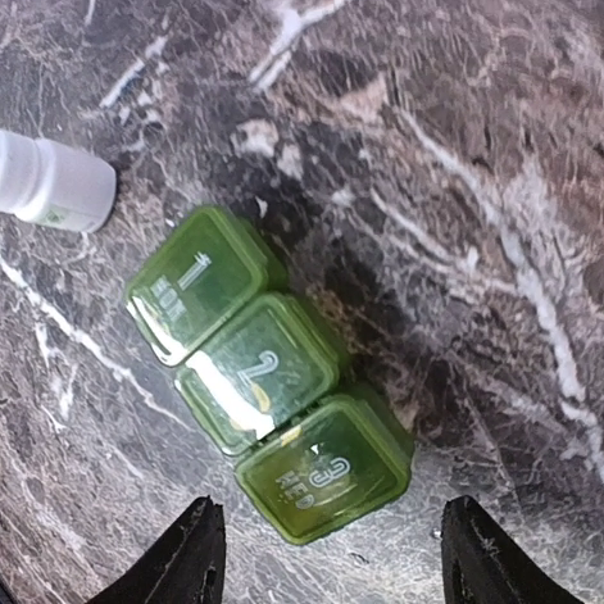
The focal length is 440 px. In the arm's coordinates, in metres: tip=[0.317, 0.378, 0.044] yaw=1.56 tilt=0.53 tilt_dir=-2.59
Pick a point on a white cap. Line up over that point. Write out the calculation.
White cap: pixel (5, 162)
Going straight down, the gripper lands at: (338, 513)
Error right in the picture: about -0.095 m
Error up in the picture: about 0.092 m
Picture right, in the arm's axes = (cos(yaw), sin(yaw)) = (cos(1.56), sin(1.56)) = (0.011, 1.000)
Picture up, in the arm's axes = (-sin(yaw), cos(yaw)) = (-1.000, 0.011)
Move = error right * picture right + error up * picture up = -0.095 * (0.011, 1.000) + 0.092 * (-1.000, 0.011) = (-0.093, -0.094) m
Goal = tip + move = (0.317, 0.378) + (-0.093, -0.094) = (0.224, 0.284) m
Length of the move = sqrt((-0.093)^2 + (-0.094)^2) = 0.132 m
Lined up before moving (within 0.02 m)? 0.132 >= 0.02, so no
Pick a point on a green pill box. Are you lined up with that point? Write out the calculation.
Green pill box: pixel (213, 264)
Going straight down, the gripper lands at: (338, 513)
Error right in the picture: about -0.032 m
Error up in the picture: about 0.060 m
Picture right, in the arm's axes = (cos(yaw), sin(yaw)) = (cos(1.56), sin(1.56)) = (0.011, 1.000)
Picture up, in the arm's axes = (-sin(yaw), cos(yaw)) = (-1.000, 0.011)
Move = error right * picture right + error up * picture up = -0.032 * (0.011, 1.000) + 0.060 * (-1.000, 0.011) = (-0.060, -0.031) m
Goal = tip + move = (0.317, 0.378) + (-0.060, -0.031) = (0.257, 0.347) m
Length of the move = sqrt((-0.060)^2 + (-0.031)^2) = 0.068 m
Lined up (within 0.02 m)? 0.068 >= 0.02, so no
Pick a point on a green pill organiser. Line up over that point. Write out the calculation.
Green pill organiser: pixel (325, 450)
Going straight down, the gripper lands at: (338, 513)
Error right in the picture: about -0.002 m
Error up in the picture: about 0.016 m
Picture right, in the arm's axes = (cos(yaw), sin(yaw)) = (cos(1.56), sin(1.56)) = (0.011, 1.000)
Picture up, in the arm's axes = (-sin(yaw), cos(yaw)) = (-1.000, 0.011)
Move = error right * picture right + error up * picture up = -0.002 * (0.011, 1.000) + 0.016 * (-1.000, 0.011) = (-0.016, -0.002) m
Goal = tip + move = (0.317, 0.378) + (-0.016, -0.002) = (0.301, 0.376) m
Length of the move = sqrt((-0.016)^2 + (-0.002)^2) = 0.016 m
Lined up before moving (within 0.02 m)? 0.016 < 0.02, so yes
